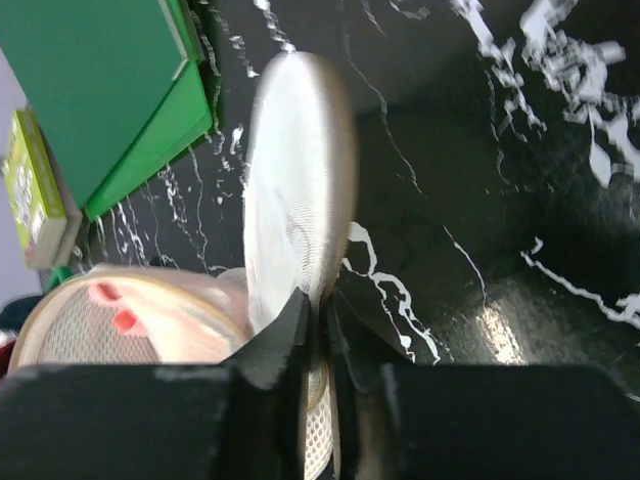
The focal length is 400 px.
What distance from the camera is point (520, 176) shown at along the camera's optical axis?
0.580 feet

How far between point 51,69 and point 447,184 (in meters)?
0.489

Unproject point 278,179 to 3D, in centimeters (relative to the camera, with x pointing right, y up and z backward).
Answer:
(-1.7, 2.5, -16.7)

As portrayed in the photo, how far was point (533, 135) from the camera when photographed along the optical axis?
0.565ft

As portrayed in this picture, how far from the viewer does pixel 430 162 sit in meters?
0.205

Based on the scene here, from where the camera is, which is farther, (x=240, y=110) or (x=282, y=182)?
(x=240, y=110)

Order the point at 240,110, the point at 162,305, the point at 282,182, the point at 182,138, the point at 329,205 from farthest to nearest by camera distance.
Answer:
1. the point at 182,138
2. the point at 240,110
3. the point at 162,305
4. the point at 282,182
5. the point at 329,205

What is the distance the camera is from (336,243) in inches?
5.24

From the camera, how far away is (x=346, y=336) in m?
0.097

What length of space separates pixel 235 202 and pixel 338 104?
194 millimetres

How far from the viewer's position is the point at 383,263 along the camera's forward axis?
0.229 metres

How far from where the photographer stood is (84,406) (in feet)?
0.105

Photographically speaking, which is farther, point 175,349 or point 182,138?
point 182,138

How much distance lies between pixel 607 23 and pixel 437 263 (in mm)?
120

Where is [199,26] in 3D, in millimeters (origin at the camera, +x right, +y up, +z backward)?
(-101, 179, -336)

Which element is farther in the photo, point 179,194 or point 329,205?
point 179,194

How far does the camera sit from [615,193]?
154mm

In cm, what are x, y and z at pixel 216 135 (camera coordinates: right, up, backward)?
(-8.5, 8.6, -33.0)

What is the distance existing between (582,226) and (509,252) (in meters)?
0.031

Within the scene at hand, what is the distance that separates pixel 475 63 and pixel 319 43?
10.5 cm

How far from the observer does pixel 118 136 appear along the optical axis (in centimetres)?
42.4

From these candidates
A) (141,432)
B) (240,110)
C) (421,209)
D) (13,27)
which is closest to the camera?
(141,432)

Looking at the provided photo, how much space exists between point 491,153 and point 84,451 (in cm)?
19.1
